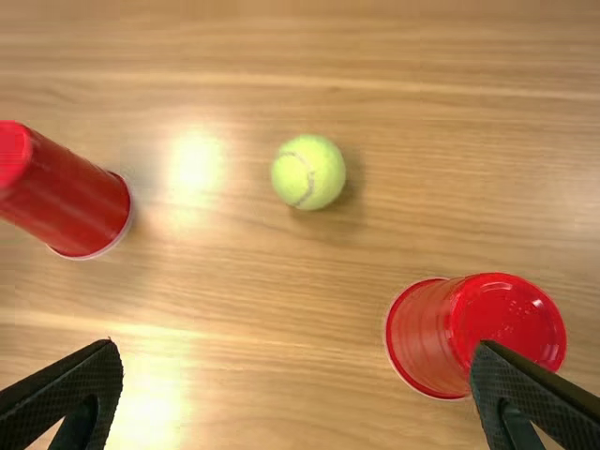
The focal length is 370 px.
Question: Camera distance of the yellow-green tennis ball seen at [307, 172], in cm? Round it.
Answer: 29 cm

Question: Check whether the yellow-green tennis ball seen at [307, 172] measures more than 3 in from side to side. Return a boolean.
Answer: False

